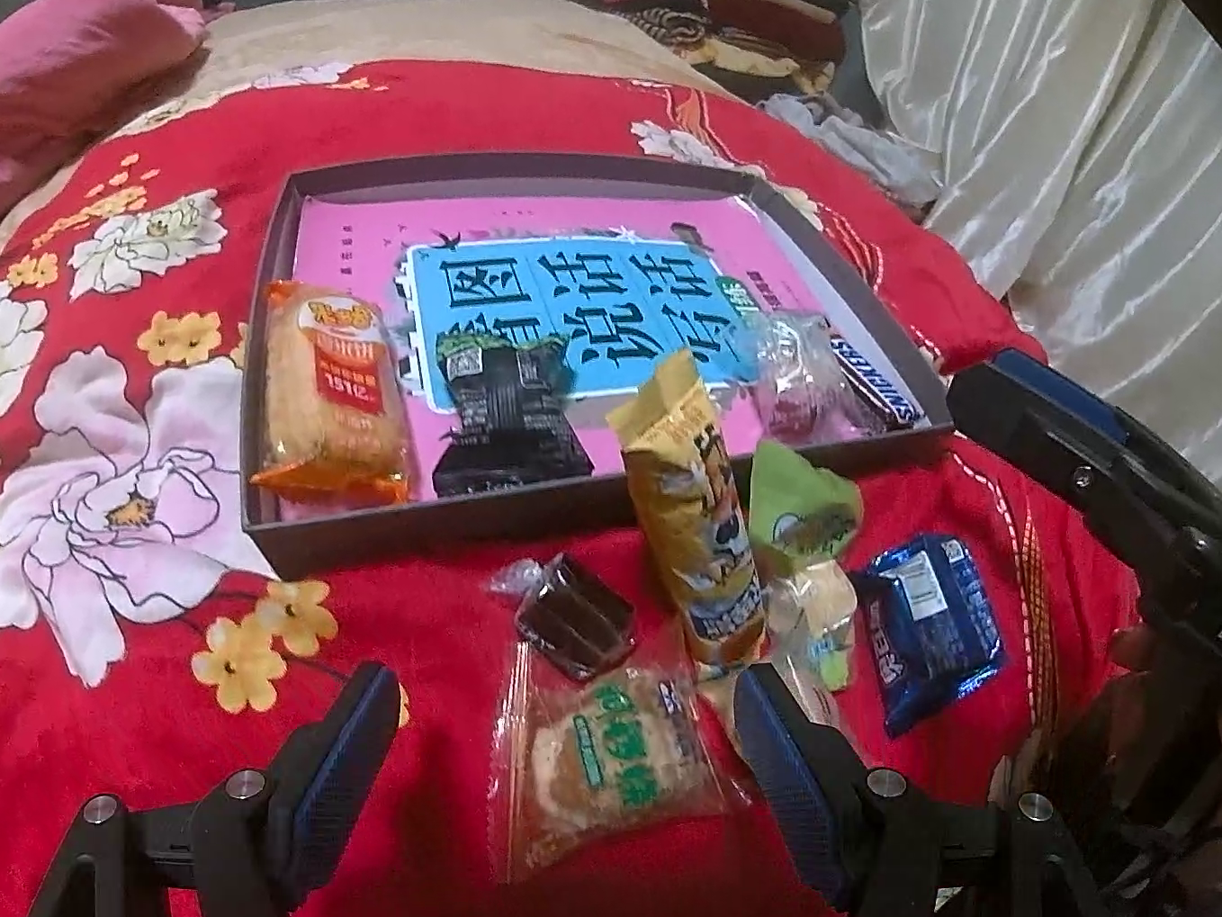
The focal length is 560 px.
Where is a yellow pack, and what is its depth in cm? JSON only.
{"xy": [696, 512], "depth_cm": 13.7}
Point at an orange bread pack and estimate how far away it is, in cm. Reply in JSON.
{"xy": [332, 400], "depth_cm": 15.8}
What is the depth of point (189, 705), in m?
0.123
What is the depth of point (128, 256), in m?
0.192
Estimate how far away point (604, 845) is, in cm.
13.8
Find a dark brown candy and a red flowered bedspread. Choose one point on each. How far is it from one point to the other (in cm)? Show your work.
Dark brown candy: at (579, 615), depth ≈ 15.6 cm
Red flowered bedspread: at (134, 485), depth ≈ 17.1 cm
Gap across the image ≈ 18.2 cm
Depth gap = 17.1 − 15.6 = 1.5 cm
Total distance = √(gap across the image² + depth gap²) = √(18.2² + 1.5²) = 18.3 cm
